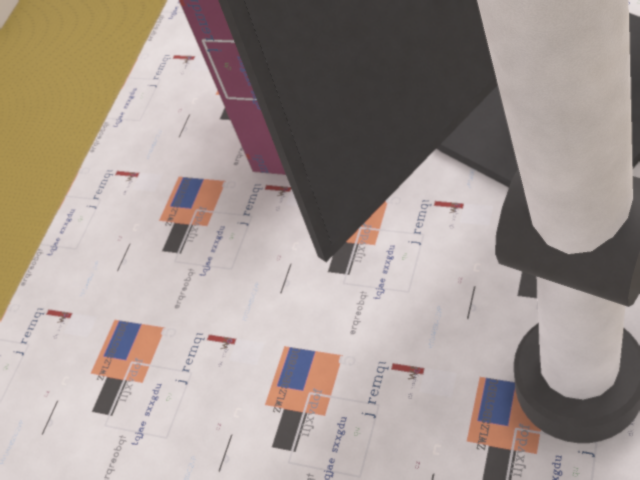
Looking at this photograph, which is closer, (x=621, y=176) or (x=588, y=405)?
(x=621, y=176)

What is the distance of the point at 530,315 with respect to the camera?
0.69 meters

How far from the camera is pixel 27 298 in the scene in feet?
2.65

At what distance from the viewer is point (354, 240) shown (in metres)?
0.77

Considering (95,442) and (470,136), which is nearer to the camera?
(95,442)

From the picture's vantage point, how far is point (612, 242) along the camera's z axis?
45.6cm

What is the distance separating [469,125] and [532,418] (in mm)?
279

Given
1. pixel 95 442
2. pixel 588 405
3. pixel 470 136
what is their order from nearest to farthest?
1. pixel 588 405
2. pixel 95 442
3. pixel 470 136

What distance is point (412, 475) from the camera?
2.102 ft

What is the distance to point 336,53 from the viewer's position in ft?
1.71

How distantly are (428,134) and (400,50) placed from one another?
90 millimetres

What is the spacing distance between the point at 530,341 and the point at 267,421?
204 mm

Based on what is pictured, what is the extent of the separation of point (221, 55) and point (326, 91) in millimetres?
207

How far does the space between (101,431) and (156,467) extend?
5.9 centimetres

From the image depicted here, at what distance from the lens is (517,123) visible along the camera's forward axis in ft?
1.22

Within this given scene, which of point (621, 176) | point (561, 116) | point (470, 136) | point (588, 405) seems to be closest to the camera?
point (561, 116)

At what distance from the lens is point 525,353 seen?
63.7cm

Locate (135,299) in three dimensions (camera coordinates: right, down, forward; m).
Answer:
(-0.157, 0.051, 0.782)

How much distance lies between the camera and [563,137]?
1.197ft

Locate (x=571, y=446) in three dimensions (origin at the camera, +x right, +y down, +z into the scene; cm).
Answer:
(17.3, 14.2, 62.8)

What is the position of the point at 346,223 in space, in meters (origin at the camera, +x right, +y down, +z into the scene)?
(0.018, -0.011, 0.617)

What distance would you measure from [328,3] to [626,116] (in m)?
0.19
